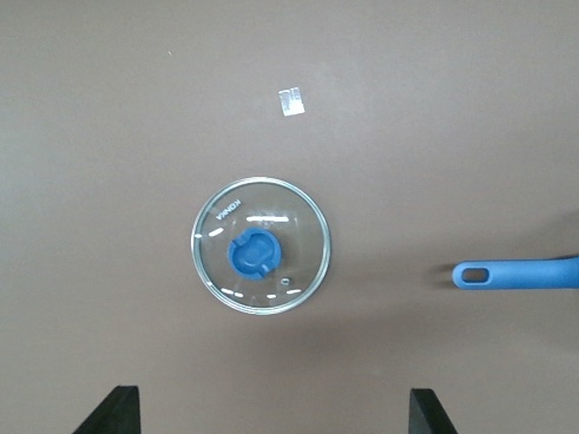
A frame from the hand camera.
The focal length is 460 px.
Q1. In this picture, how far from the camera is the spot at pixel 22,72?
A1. It's roughly 58.4 centimeters from the lens.

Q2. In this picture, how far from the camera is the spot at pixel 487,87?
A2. It's roughly 52.8 centimeters from the lens.

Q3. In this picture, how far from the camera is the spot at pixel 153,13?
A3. It's roughly 55.8 centimeters from the lens.

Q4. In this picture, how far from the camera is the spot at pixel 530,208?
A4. It's roughly 53.8 centimeters from the lens.

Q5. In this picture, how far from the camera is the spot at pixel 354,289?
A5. It's roughly 57.1 centimeters from the lens.

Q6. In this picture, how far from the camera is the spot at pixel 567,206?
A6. It's roughly 53.3 centimeters from the lens.

